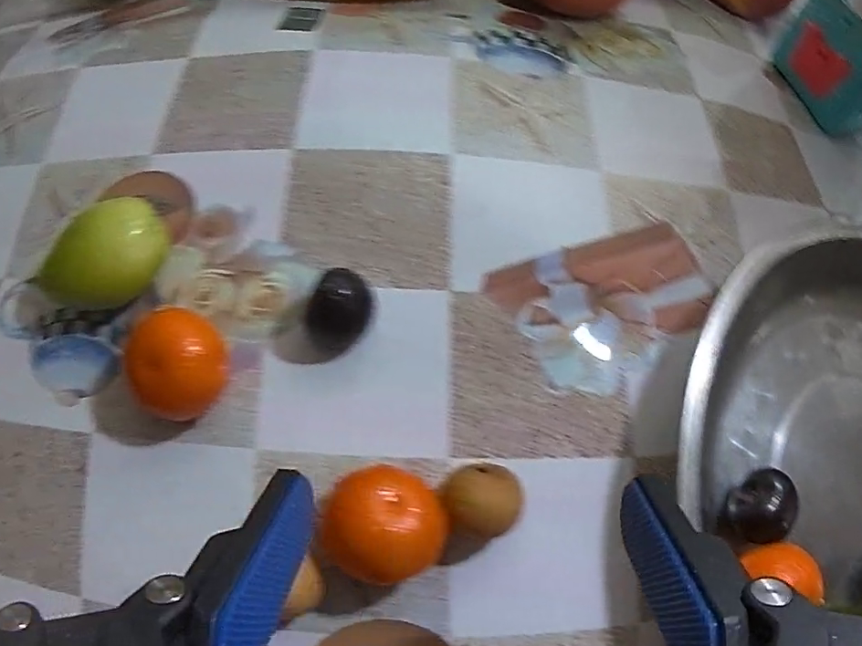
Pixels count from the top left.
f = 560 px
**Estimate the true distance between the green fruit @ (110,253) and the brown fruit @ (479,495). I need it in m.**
~0.150m

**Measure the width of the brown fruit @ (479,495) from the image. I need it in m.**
Something like 0.024m.

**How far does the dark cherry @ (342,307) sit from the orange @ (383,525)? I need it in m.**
approx 0.072m

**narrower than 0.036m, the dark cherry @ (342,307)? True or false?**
True.

